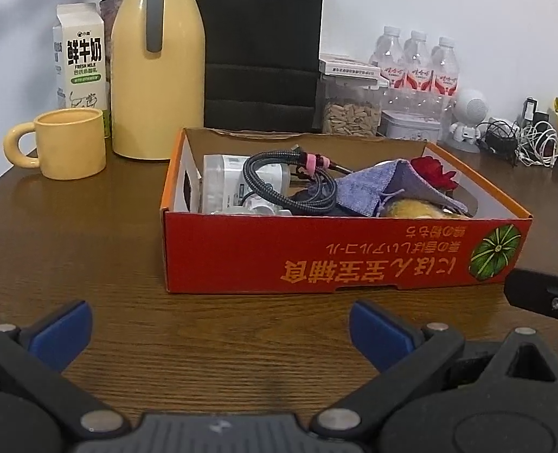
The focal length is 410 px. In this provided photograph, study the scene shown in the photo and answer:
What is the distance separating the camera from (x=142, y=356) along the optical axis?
0.242m

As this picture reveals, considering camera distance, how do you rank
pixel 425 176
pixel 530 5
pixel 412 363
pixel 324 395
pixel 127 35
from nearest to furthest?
pixel 412 363, pixel 324 395, pixel 425 176, pixel 127 35, pixel 530 5

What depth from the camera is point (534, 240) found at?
453 mm

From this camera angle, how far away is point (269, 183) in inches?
15.09

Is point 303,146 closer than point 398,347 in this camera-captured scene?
No

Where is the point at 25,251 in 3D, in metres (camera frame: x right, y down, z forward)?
(-0.233, 0.027, 0.322)

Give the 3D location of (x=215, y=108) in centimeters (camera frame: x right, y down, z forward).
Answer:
(-10.6, -20.1, 66.1)

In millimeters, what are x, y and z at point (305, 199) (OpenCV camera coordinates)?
(26, -27, 401)

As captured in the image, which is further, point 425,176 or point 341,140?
point 341,140

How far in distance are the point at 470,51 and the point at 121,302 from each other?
85.0cm

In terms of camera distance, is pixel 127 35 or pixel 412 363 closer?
pixel 412 363

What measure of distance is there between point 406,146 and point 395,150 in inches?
0.67

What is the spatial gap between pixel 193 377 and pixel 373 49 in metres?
0.726

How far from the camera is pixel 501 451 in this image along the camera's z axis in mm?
50

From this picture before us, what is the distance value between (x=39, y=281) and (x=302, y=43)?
0.539 m

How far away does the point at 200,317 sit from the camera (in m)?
0.283

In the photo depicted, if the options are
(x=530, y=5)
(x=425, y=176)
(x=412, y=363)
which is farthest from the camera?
(x=530, y=5)

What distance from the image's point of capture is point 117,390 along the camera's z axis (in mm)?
215

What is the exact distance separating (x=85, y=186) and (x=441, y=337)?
46.0 centimetres

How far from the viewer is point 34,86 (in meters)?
0.699

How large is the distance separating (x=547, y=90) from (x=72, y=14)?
41.75 inches

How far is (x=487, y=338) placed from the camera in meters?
0.288

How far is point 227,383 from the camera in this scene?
234 mm
